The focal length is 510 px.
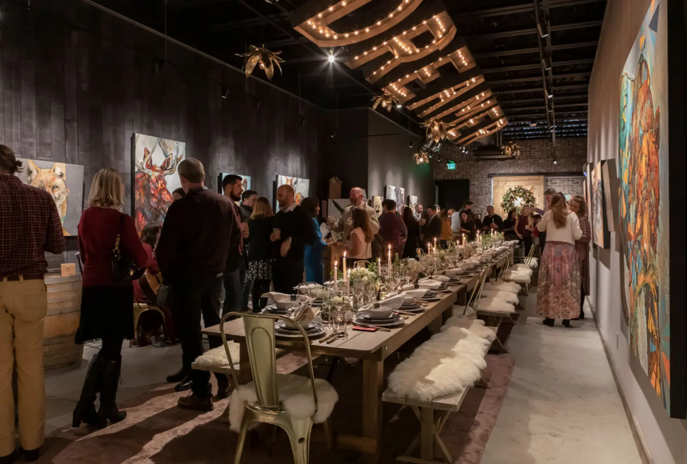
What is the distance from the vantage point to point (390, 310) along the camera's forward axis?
311 centimetres

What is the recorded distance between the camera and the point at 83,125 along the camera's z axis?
6066 millimetres

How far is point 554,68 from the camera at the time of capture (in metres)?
10.0

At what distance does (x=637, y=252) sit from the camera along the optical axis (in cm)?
260

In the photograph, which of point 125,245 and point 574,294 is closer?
point 125,245

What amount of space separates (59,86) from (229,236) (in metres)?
3.43

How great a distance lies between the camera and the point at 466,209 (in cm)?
1241

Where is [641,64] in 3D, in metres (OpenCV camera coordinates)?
(1.45, -0.81, 2.46)

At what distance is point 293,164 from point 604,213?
278 inches

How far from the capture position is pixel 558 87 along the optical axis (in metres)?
10.7

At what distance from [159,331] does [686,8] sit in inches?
218

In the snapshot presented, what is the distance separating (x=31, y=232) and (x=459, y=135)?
12.3m

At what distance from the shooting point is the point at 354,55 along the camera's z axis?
256 inches

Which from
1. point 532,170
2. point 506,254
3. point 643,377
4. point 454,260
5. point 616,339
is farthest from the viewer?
point 532,170

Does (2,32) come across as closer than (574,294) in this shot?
Yes

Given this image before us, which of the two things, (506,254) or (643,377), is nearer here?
(643,377)

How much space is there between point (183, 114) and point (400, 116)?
860 cm

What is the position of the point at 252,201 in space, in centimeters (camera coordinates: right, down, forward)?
(-114, -38, 635)

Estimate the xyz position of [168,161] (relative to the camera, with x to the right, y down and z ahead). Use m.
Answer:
(-2.51, -1.01, 7.27)

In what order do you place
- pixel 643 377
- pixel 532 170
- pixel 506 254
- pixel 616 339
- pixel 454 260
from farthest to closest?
1. pixel 532 170
2. pixel 506 254
3. pixel 454 260
4. pixel 616 339
5. pixel 643 377

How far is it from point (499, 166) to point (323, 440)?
57.8 ft

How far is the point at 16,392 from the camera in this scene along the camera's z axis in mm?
3320

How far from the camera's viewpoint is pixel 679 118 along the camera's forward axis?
1.77 meters
